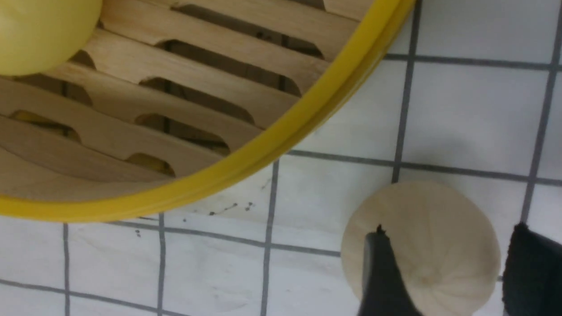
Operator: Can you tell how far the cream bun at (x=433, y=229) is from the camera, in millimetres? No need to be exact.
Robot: 127 mm
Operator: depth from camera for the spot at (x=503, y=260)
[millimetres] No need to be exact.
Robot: 153 mm
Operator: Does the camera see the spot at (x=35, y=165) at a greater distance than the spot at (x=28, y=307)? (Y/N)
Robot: N
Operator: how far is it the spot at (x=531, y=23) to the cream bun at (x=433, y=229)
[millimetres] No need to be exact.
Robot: 81 mm
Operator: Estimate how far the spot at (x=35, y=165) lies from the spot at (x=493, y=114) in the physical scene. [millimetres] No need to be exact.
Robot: 170 mm
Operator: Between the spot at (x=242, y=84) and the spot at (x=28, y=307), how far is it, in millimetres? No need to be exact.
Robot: 171 mm
